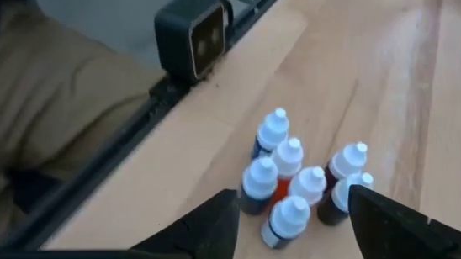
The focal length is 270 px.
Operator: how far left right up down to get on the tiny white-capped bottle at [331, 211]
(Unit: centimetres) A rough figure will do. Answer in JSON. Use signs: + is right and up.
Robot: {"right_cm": 3, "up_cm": -3}
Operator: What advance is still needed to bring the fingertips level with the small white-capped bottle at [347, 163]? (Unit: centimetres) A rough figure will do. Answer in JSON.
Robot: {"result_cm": 4}
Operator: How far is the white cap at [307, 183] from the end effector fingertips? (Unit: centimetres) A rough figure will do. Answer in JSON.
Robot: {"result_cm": 3}
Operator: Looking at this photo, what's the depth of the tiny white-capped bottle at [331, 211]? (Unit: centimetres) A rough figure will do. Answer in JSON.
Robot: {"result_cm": 16}
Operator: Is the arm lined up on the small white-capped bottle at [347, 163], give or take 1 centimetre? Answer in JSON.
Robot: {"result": false}
